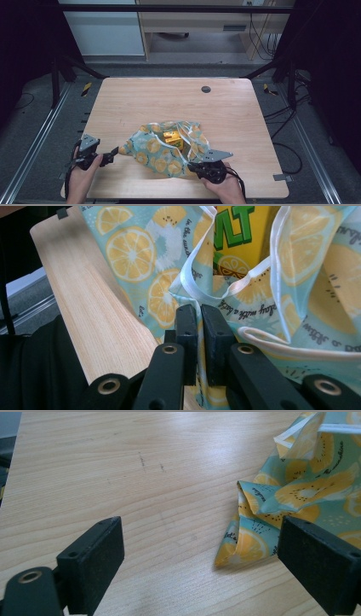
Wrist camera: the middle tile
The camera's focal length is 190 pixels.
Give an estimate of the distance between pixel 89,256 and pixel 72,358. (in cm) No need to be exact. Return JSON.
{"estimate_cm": 15}
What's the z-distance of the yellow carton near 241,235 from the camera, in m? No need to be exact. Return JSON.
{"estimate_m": 0.15}
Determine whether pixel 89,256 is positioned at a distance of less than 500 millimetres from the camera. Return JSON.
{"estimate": true}
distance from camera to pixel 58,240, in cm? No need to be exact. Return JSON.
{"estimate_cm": 33}
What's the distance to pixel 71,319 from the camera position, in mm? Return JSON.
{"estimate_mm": 212}
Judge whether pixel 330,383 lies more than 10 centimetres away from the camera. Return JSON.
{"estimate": false}
